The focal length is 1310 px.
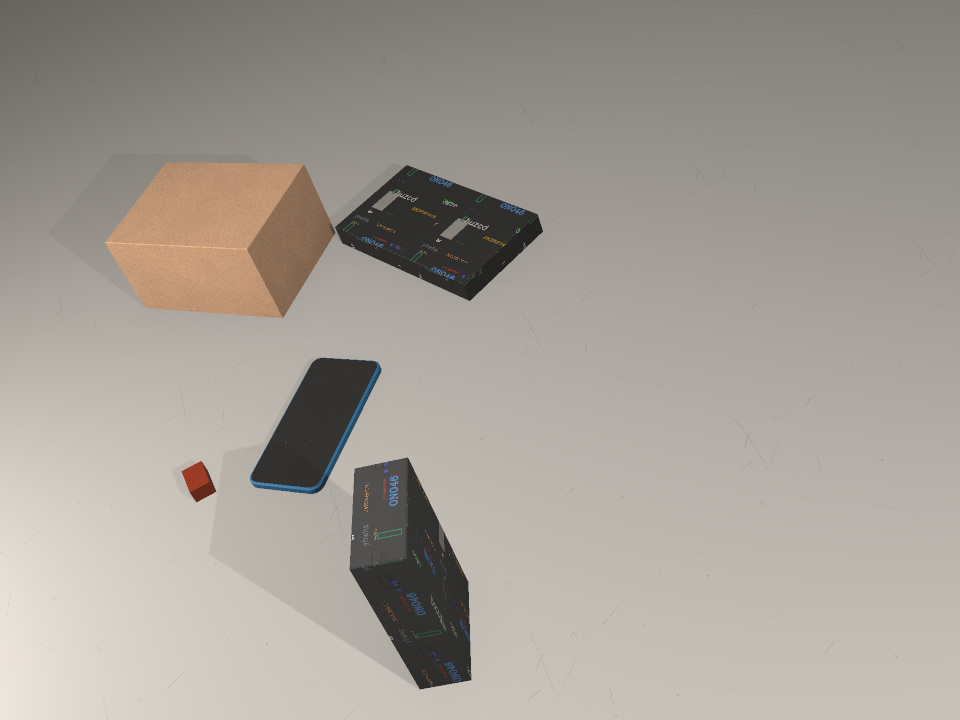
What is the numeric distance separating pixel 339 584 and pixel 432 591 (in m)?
0.177

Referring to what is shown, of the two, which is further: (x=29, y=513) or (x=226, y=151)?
(x=226, y=151)

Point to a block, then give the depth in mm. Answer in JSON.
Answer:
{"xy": [198, 481], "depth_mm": 1172}

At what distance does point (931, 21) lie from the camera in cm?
137.4

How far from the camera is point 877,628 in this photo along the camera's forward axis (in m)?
0.909

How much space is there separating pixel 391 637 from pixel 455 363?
34.6 centimetres

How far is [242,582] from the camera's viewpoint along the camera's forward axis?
1.096m

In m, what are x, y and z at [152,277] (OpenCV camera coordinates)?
(-0.339, -0.085, 1.353)

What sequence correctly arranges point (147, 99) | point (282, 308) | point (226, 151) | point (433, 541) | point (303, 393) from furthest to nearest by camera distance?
point (147, 99) → point (226, 151) → point (282, 308) → point (303, 393) → point (433, 541)

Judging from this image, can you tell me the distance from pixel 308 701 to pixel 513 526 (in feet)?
0.692

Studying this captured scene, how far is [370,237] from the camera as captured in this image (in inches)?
52.69

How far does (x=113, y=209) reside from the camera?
1.556m

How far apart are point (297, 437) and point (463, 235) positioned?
269 mm

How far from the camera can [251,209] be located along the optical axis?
1305 millimetres

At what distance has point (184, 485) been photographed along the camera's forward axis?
119.6 cm

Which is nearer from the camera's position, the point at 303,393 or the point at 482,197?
the point at 303,393

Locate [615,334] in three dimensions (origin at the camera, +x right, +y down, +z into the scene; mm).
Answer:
(122, -23, 1179)

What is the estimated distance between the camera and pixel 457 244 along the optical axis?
4.238ft
